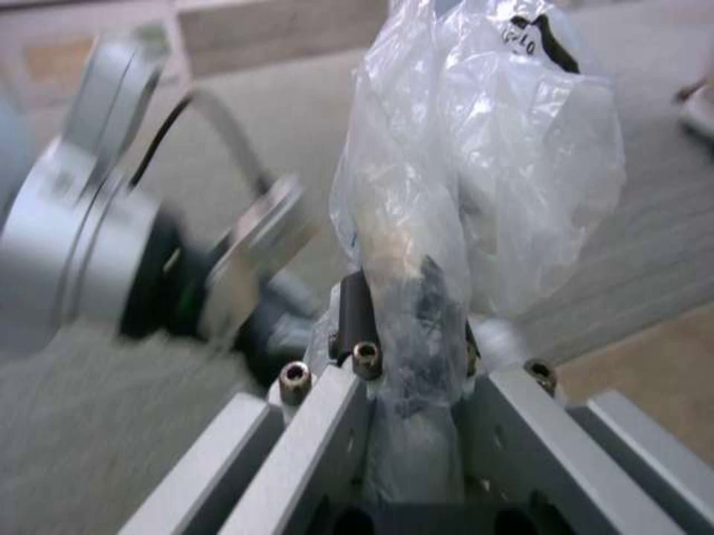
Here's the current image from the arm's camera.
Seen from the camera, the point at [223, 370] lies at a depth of 0.725 m.
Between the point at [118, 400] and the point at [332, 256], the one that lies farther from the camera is the point at [332, 256].
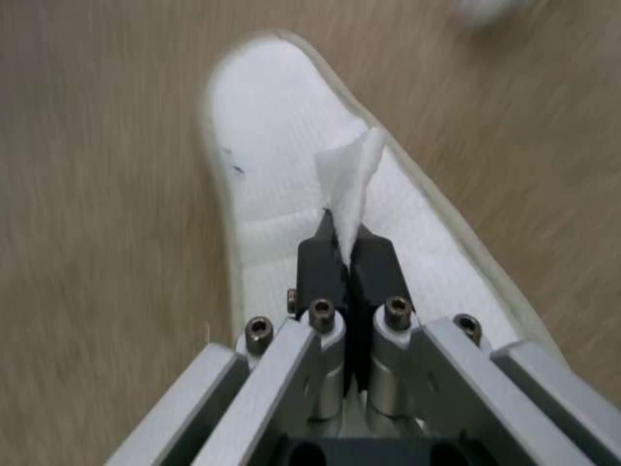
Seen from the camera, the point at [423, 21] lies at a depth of 0.217 m.
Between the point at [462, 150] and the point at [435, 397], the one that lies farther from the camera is the point at [462, 150].
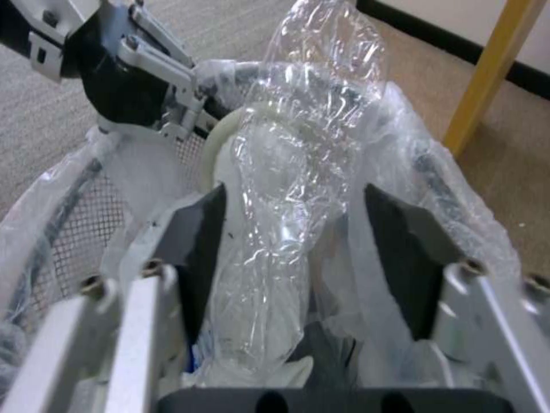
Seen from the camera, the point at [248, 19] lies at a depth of 1.100 m.
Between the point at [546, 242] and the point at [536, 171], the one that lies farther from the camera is the point at [536, 171].
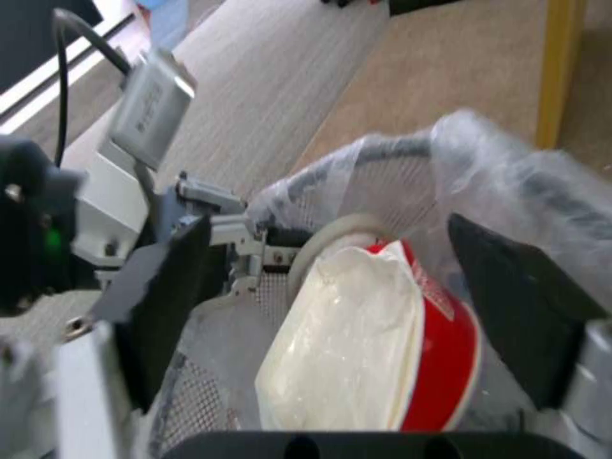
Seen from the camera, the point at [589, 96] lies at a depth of 0.584 m.
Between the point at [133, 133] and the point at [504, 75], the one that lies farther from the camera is the point at [504, 75].
